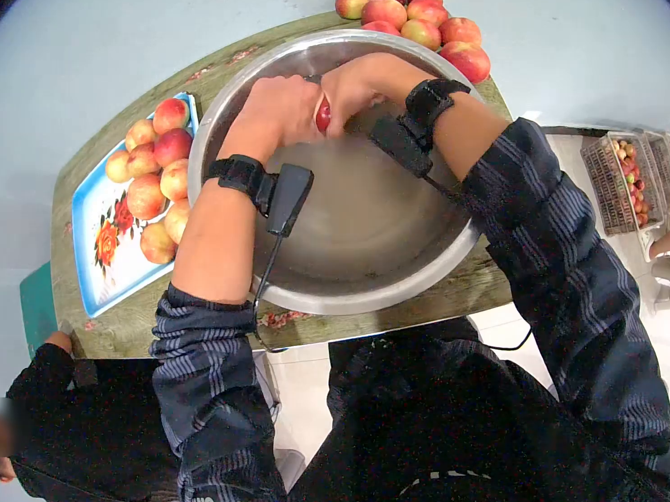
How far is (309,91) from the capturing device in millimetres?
285

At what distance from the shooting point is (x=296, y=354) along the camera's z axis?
4.823 feet

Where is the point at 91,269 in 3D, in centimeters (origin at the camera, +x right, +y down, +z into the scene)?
(-56.1, 2.6, 45.3)

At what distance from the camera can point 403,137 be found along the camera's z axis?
24.4cm

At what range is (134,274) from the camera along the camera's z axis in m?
0.42

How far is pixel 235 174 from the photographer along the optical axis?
23.7 centimetres

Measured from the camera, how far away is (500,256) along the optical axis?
20.6 cm

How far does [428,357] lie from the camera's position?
402mm

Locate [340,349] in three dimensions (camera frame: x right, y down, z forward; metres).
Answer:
(0.009, 0.181, 0.489)

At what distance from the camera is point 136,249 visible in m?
0.42

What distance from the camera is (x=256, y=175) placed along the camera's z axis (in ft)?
0.81

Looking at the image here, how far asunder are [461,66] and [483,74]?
0.129 ft

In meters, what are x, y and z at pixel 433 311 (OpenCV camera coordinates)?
(0.127, 0.076, 0.336)

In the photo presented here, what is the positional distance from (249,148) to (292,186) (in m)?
0.06
